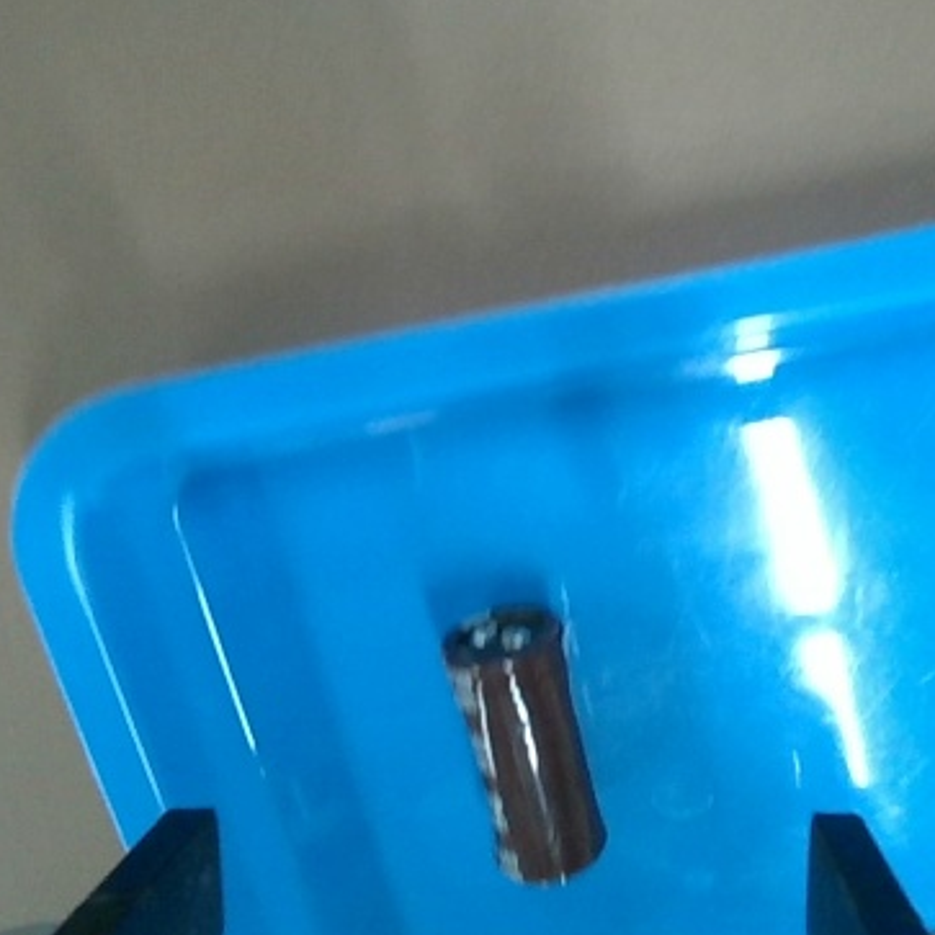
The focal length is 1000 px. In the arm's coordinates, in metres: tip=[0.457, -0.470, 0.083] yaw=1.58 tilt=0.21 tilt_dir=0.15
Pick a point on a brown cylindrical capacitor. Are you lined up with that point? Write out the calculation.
Brown cylindrical capacitor: at (503, 658)
Where the gripper would land: (522, 686)
Gap right in the picture ~ -0.004 m
Gap up in the picture ~ 0.005 m
Picture right, in the arm's axes = (cos(yaw), sin(yaw)) = (cos(1.58), sin(1.58)) = (-0.009, 1.000)
Picture up, in the arm's axes = (-sin(yaw), cos(yaw)) = (-1.000, -0.009)
Move = gap right * picture right + gap up * picture up = -0.004 * (-0.009, 1.000) + 0.005 * (-1.000, -0.009) = (-0.005, -0.004) m
New position = tip + move = (0.457, -0.470) + (-0.005, -0.004) = (0.452, -0.474) m
Length of the move = sqrt((-0.005)**2 + (-0.004)**2) = 0.006 m
Lined up (within 0.02 m)? 0.006 < 0.02, so yes
